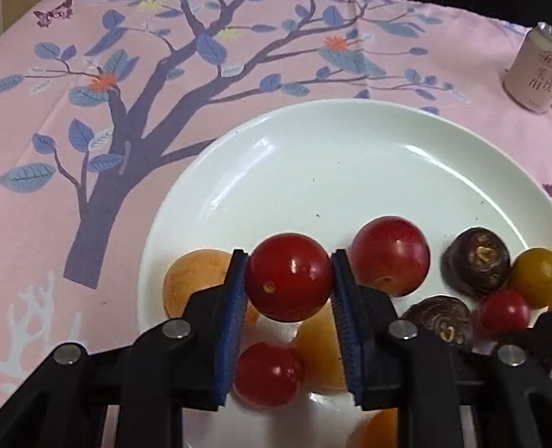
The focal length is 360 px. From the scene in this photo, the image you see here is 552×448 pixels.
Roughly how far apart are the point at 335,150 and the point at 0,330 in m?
0.233

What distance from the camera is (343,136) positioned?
23.0 centimetres

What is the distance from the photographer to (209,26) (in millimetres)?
327

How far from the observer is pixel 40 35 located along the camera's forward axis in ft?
1.004

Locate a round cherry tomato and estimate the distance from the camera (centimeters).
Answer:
(289, 276), 10.7 centimeters

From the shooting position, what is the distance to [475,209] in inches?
8.64

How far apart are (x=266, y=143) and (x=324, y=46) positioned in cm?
17.5

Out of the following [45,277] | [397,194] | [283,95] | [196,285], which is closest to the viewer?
[196,285]

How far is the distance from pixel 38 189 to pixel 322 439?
222 millimetres

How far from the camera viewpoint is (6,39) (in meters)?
0.301

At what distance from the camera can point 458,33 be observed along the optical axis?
0.386 metres

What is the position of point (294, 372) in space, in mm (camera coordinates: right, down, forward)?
(7, 60, 138)

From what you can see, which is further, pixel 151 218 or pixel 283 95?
pixel 283 95

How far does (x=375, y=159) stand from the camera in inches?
9.11

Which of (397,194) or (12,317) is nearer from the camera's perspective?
(12,317)

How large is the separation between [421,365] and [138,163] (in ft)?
0.688

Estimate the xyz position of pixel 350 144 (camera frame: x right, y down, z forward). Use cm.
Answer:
(4.9, -5.2, 23.1)

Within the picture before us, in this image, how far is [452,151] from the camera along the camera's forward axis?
22.9 cm
